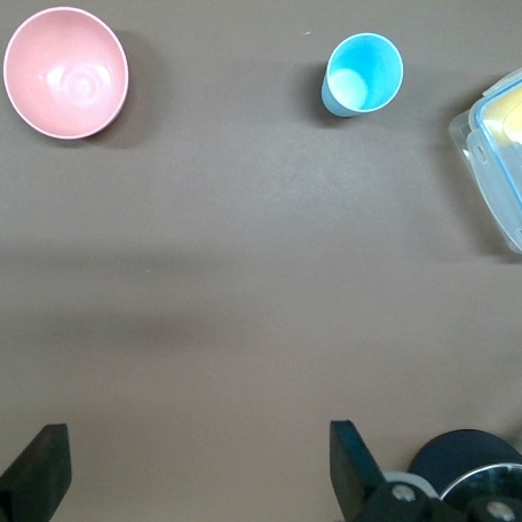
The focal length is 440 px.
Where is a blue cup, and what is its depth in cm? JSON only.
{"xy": [363, 76], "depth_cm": 51.2}
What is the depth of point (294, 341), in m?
0.57
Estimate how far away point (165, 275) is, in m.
0.56
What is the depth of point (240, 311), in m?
0.56
